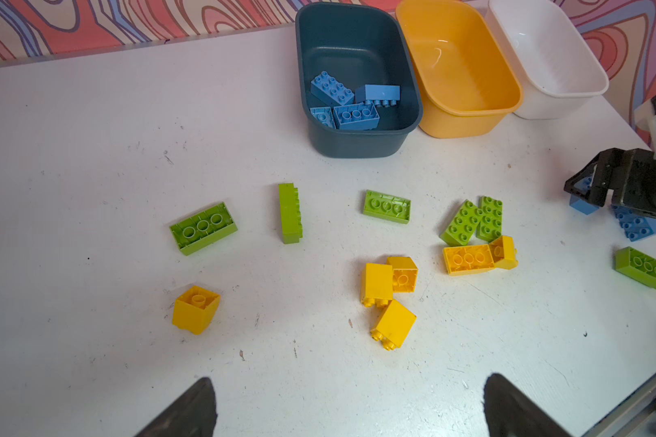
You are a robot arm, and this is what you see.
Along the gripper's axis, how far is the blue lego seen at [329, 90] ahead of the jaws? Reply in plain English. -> The blue lego seen at [329, 90] lies ahead of the gripper tips, along the gripper axis, by 41.0 cm.
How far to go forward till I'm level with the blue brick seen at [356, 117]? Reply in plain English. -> The along-axis distance from the fingertips to the blue brick seen at [356, 117] works out to 37.5 cm.
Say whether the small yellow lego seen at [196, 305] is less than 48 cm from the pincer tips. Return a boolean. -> true
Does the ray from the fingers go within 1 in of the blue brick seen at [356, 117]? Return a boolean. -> false
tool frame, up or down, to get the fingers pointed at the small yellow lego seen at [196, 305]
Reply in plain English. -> In the end effector's frame, pointing straight at the small yellow lego seen at [196, 305] requires the gripper to move down.
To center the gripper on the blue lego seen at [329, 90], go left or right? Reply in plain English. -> The side of the gripper that the blue lego seen at [329, 90] is on is the left.
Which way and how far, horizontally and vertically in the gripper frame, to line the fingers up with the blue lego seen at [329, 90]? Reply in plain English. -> The in-plane displacement from the gripper axis to the blue lego seen at [329, 90] amounts to 2.1 cm to the left and 9.1 cm up.
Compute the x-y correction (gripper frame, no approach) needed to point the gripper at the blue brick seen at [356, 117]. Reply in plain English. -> The in-plane displacement from the gripper axis to the blue brick seen at [356, 117] amounts to 2.0 cm to the right and 5.7 cm up.
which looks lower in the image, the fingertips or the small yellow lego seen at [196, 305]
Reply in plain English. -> In the image, the fingertips appear lower than the small yellow lego seen at [196, 305].
